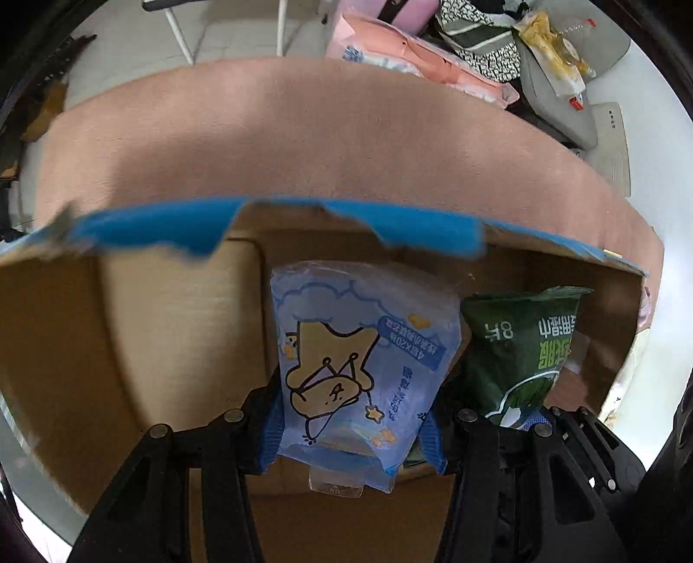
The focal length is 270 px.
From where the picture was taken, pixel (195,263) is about 5.3 in away.
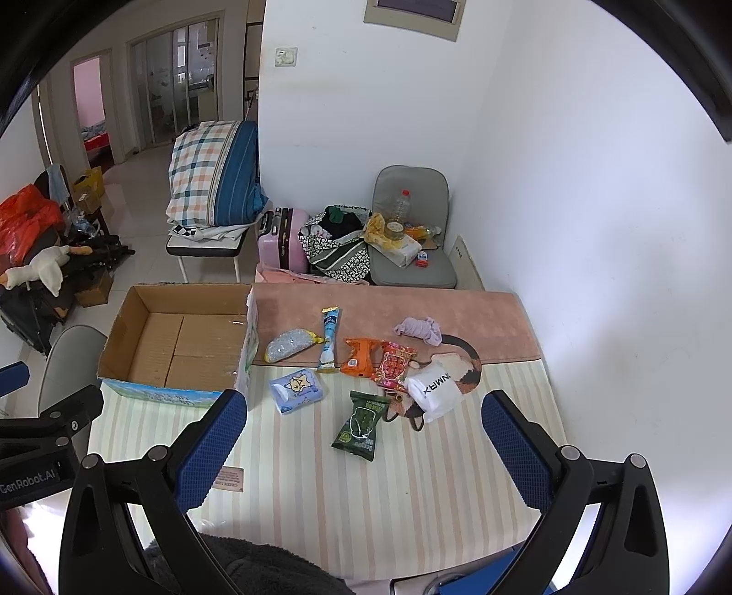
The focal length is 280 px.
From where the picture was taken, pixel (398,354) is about 24.1 in away.
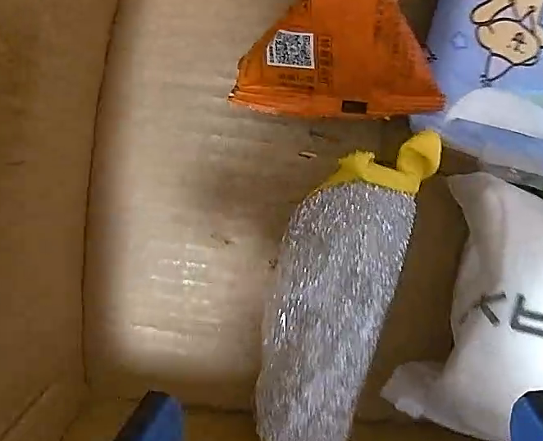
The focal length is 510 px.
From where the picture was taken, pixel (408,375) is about 7.8 in away.
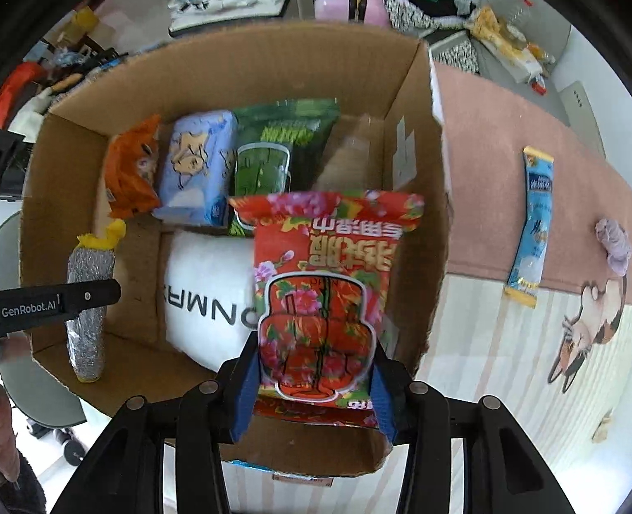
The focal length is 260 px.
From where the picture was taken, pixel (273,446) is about 4.7 in away.
